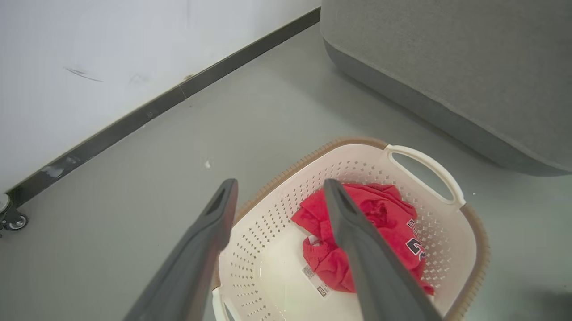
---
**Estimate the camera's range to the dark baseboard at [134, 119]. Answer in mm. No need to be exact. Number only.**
545

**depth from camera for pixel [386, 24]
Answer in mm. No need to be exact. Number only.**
365

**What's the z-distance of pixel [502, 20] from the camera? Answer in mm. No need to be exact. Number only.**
264

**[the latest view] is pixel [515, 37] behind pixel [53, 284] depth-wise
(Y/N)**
N

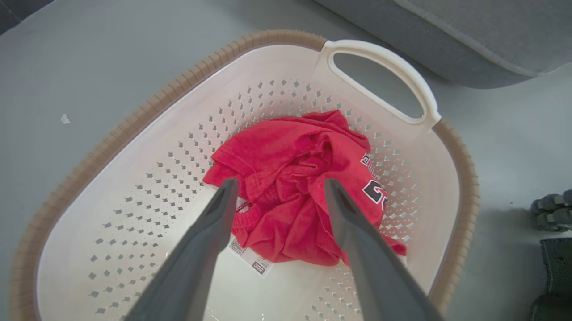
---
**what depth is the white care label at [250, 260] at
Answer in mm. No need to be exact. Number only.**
270

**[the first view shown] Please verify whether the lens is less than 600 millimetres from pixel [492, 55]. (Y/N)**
Y

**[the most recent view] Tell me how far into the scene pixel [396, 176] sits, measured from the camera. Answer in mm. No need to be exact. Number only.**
211

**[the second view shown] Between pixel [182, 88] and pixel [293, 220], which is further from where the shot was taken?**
pixel [293, 220]

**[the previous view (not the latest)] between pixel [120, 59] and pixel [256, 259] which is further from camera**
pixel [120, 59]

